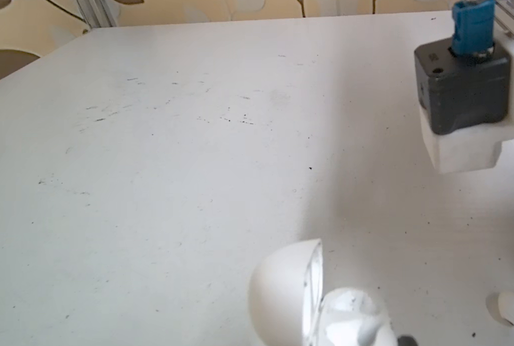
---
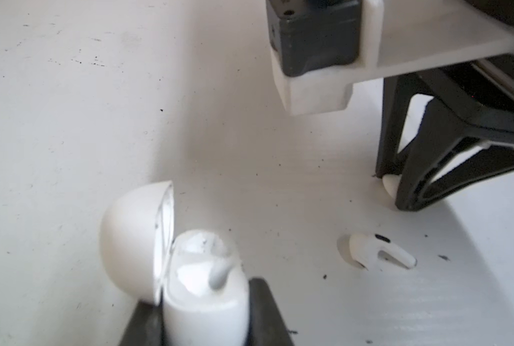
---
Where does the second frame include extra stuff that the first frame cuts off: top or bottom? bottom
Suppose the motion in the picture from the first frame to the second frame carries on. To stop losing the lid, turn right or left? left
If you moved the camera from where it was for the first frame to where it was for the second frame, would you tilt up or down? down
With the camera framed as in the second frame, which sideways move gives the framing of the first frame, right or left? left
